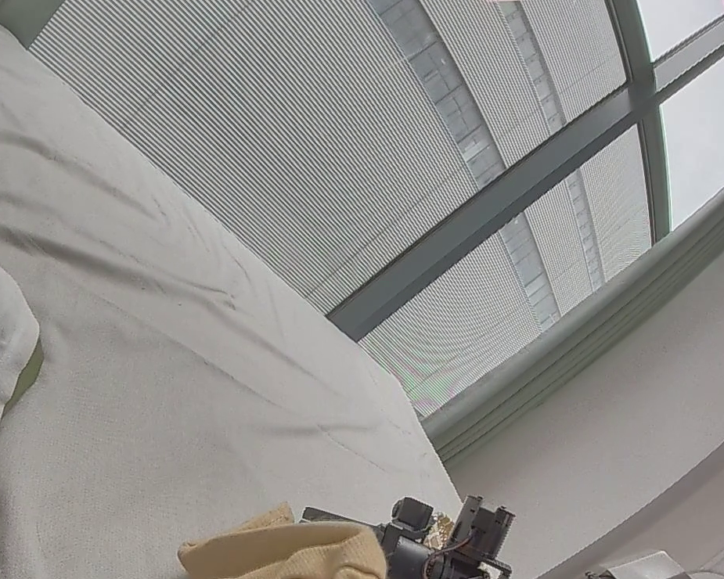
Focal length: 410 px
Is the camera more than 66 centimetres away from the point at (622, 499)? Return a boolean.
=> true
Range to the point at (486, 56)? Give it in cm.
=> 126.8 centimetres
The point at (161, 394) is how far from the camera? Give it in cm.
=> 39.1 centimetres
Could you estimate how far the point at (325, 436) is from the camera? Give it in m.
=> 0.670 metres
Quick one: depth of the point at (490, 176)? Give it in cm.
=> 152.5 centimetres
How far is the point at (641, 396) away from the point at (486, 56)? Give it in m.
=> 1.688 metres
